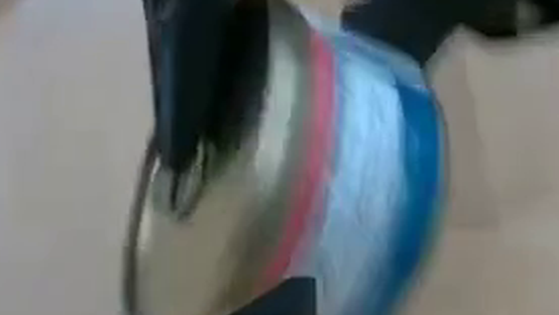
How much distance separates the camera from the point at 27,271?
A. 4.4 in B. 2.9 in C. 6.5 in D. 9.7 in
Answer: D. 9.7 in
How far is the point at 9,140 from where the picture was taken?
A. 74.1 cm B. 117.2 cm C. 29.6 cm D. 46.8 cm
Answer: C. 29.6 cm
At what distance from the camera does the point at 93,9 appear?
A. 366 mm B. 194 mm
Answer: A. 366 mm
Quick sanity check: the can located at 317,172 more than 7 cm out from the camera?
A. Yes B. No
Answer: A. Yes
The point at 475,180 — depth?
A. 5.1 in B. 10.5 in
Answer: B. 10.5 in
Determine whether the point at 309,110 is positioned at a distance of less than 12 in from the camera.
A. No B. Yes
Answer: B. Yes
